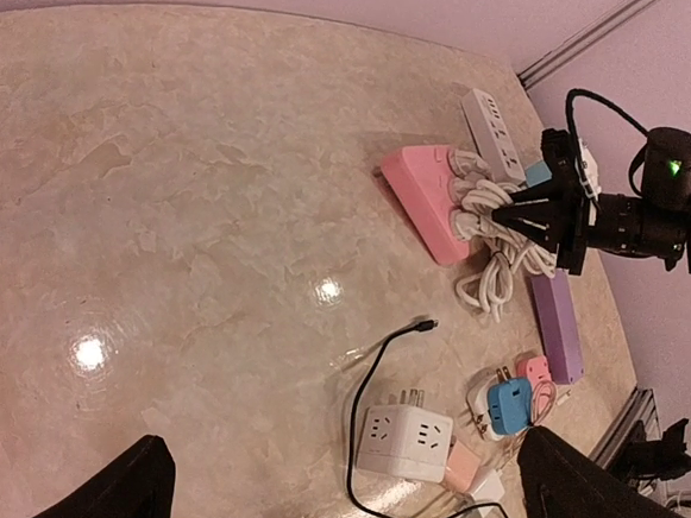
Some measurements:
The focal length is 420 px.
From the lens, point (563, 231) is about 0.36 metres away.
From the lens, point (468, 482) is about 0.35 metres away.
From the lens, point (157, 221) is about 0.30 metres away.
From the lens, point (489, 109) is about 0.58 metres away.
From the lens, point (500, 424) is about 0.39 metres away.
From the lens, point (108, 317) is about 0.26 metres away.
